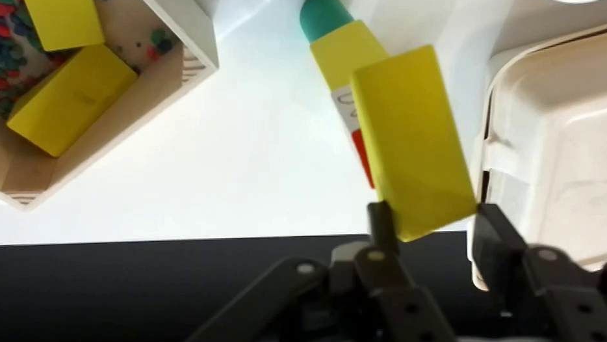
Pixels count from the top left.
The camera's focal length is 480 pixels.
From where the camera sits, does the yellow block at (416, 136) lie nearer than the surface at (100, 35)?
Options: Yes | No
Yes

Please determine whether the surface at (390, 25) is closer to the camera than the surface at (544, 335).
Options: No | Yes
No

How far is the surface at (322, 47) from where the picture was taken?
Options: 23.0 centimetres | 33.2 centimetres | 15.9 centimetres | 48.1 centimetres
23.0 centimetres

I'd like to know the distance between the surface at (544, 335) and the yellow block at (416, 136).
Options: 4.2 centimetres | 8.1 centimetres
8.1 centimetres

Which is the more distant of the surface at (85, 100) and the surface at (147, 234)?
Options: the surface at (85, 100) | the surface at (147, 234)
the surface at (147, 234)

How far away does the surface at (197, 337) sit from the point where this was shot?
Options: 17.0 centimetres | 9.6 centimetres
9.6 centimetres

